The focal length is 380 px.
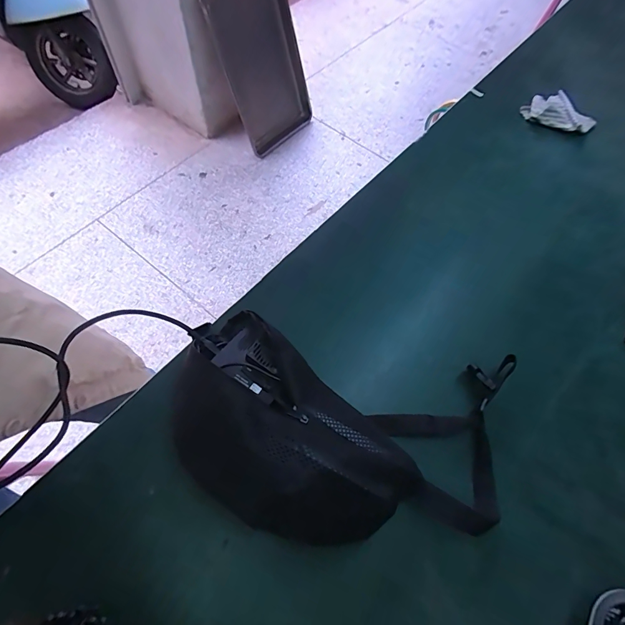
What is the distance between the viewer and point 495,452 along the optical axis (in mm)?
432

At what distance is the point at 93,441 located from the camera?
0.395m

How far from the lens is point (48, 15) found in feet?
5.015

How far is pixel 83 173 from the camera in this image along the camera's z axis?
5.067 ft

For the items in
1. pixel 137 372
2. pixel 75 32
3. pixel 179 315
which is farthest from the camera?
pixel 75 32

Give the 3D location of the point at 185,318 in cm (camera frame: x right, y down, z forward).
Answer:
(-43.6, 2.0, 130.0)

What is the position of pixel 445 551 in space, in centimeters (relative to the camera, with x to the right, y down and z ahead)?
(13.2, 23.7, 37.4)

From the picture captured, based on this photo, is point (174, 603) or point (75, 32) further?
point (75, 32)

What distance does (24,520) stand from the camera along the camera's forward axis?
366mm

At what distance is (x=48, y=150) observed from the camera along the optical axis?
158.4 centimetres

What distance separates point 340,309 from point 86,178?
1.500 m

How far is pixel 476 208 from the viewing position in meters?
0.604

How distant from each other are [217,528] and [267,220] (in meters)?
1.261

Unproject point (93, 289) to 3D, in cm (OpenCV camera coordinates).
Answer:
(-75.9, -8.1, 131.1)

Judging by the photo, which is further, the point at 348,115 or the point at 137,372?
the point at 348,115

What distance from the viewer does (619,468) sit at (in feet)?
1.451

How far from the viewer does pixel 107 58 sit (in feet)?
5.435

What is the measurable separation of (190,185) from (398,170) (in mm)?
1185

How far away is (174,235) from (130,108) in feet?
2.565

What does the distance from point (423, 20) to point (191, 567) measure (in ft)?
8.717

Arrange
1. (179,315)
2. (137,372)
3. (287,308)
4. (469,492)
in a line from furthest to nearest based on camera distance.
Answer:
(179,315) → (137,372) → (287,308) → (469,492)

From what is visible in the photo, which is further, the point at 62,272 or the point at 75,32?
the point at 75,32

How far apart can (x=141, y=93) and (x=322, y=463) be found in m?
1.933
